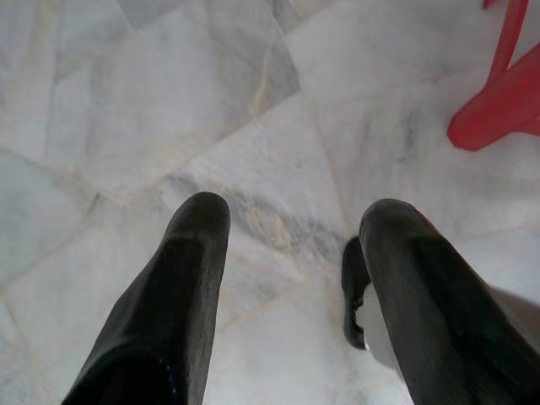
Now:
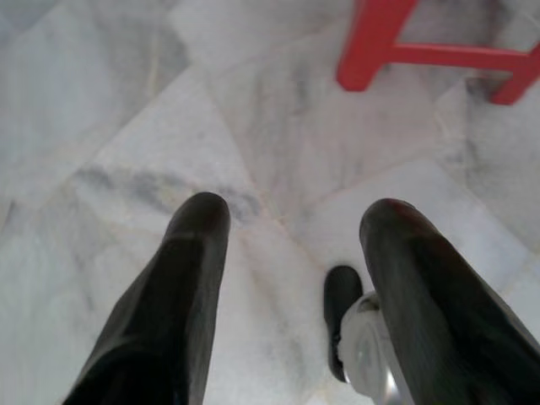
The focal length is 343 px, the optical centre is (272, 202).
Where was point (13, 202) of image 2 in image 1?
[98, 193]
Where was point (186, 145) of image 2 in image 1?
[283, 171]
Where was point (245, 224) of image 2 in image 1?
[330, 262]
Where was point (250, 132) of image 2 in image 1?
[350, 170]
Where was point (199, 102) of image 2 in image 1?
[302, 130]
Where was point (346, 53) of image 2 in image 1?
[472, 113]
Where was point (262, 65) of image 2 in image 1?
[373, 105]
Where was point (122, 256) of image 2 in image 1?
hidden
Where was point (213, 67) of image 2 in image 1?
[321, 98]
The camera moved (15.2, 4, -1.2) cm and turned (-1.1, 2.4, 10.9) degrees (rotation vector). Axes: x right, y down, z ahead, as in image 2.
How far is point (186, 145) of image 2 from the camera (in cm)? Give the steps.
Same point in image 1: (283, 171)
Lens distortion: small
Corrected for the turn = (283, 171) rotated by (1.1, -2.4, -10.9) degrees = (262, 164)
Disparity in x = 262 - 186 = 76 px
Pixels from centre = 262 - 272 = -10 px
Depth = (focal length * move right - pixels from centre * move ahead) / disparity = (343 * 15.2 - (-10) * (-1.2)) / 76 = (5213.6 - 12) / 76 = 5201.6 / 76 = 68.4 cm
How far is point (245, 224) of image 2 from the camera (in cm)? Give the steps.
Same point in image 1: (330, 262)
Lens distortion: small
Corrected for the turn = (330, 262) rotated by (1.1, -2.4, -10.9) degrees = (325, 244)
Disparity in x = 325 - 245 = 80 px
Pixels from centre = 325 - 272 = 53 px
Depth = (focal length * move right - pixels from centre * move ahead) / disparity = (343 * 15.2 - 53 * (-1.2)) / 80 = (5213.6 - (-63.6)) / 80 = 5277.2 / 80 = 66.0 cm
